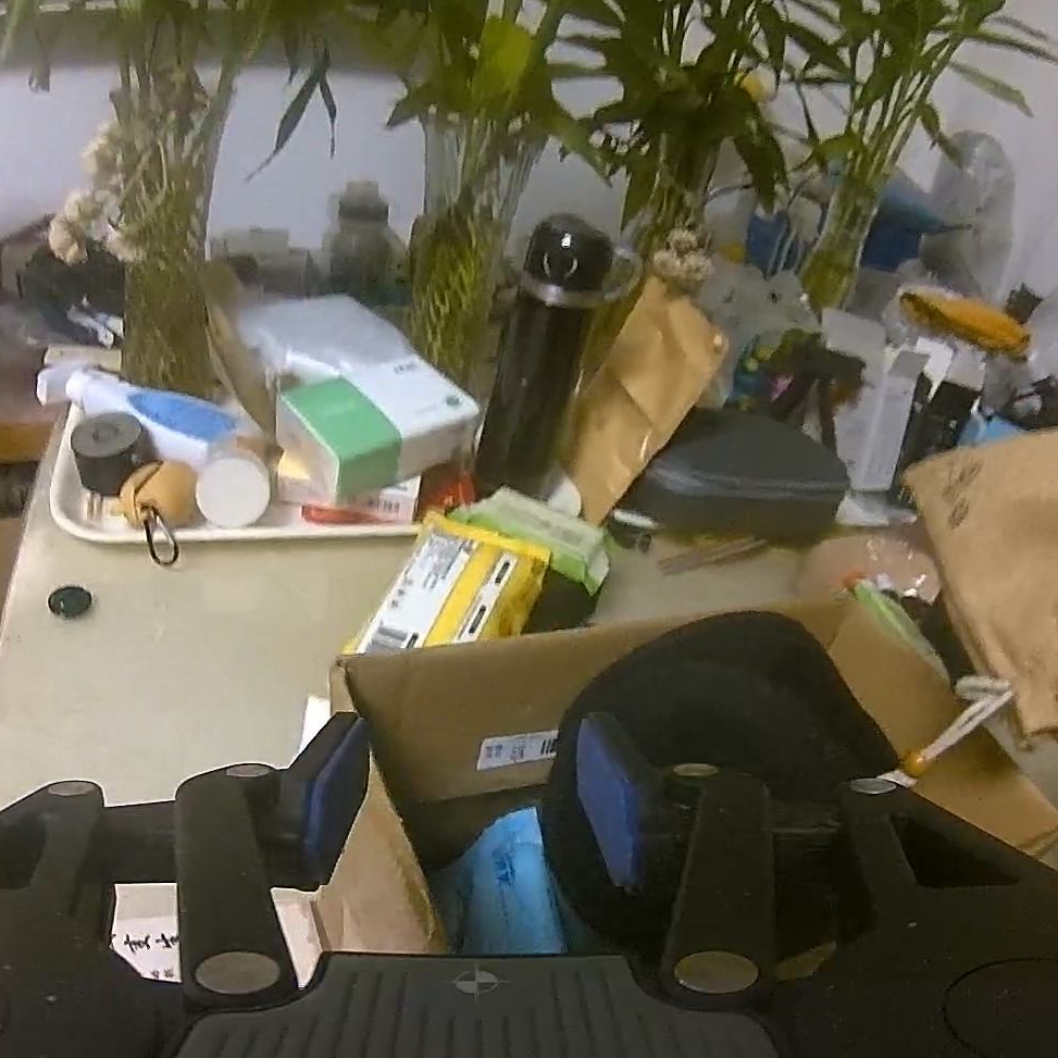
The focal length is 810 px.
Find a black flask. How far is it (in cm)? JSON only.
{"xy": [548, 357], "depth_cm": 59.8}
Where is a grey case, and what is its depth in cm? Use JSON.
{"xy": [744, 476], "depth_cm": 65.2}
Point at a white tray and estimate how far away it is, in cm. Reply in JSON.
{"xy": [222, 525], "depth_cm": 56.0}
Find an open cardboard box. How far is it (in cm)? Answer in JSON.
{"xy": [472, 705], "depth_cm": 30.5}
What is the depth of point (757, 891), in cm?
7.2
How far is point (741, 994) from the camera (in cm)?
5.7
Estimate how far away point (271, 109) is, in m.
1.015
